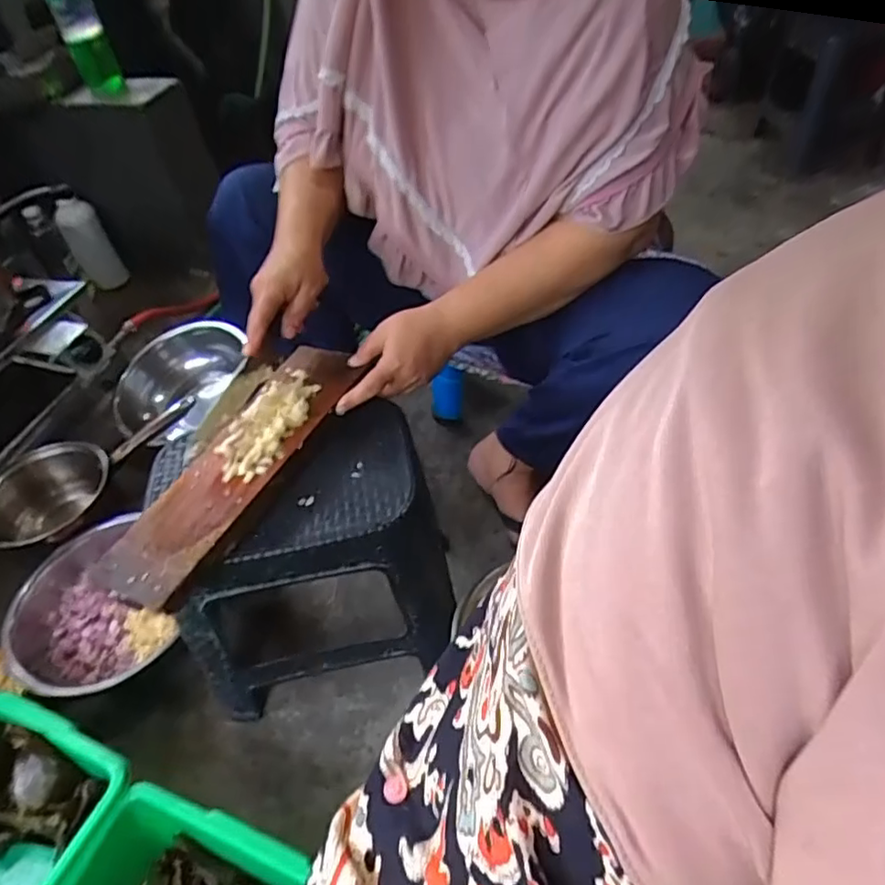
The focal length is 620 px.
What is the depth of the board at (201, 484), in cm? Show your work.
Edges: (342, 354), (118, 596)
Physical size ≈ 33.8 cm
Size in pixels = √((342 − 118)² + (596 − 354)²) = 330 px
Distance from the camera = focal length × physical size ÷ size in pixels = 620 × 33.8 ÷ 330 = 63.5 cm
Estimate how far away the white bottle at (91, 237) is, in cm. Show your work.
Edges: (65, 198), (114, 289)
Physical size ≈ 24.6 cm
Size in pixels = √((114 − 65)² + (289 − 198)²) = 103 px
Distance from the camera = focal length × physical size ÷ size in pixels = 620 × 24.6 ÷ 103 = 148.1 cm
